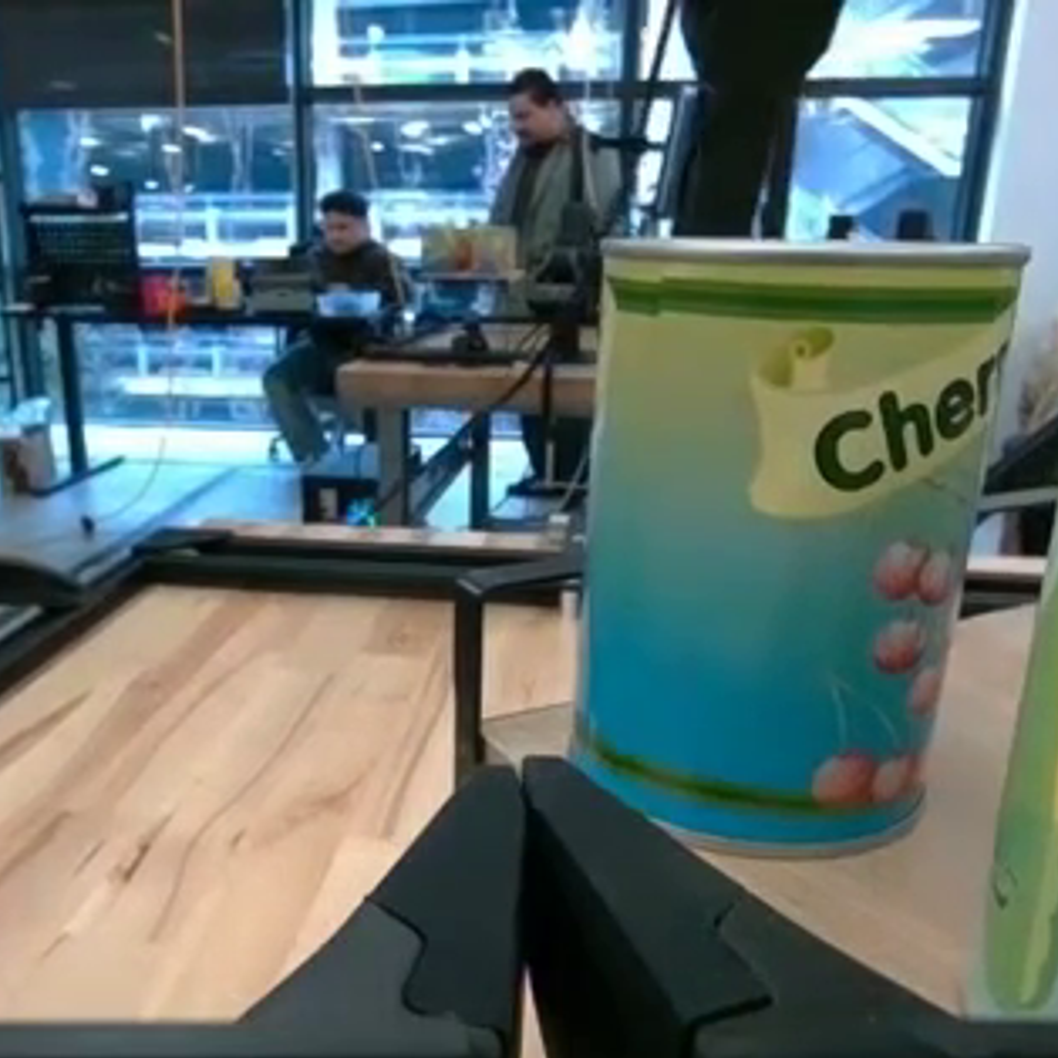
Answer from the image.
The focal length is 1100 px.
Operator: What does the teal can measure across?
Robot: 6.0cm
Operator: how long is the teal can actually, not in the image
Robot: 9.7cm
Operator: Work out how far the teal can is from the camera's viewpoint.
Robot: 16.0cm
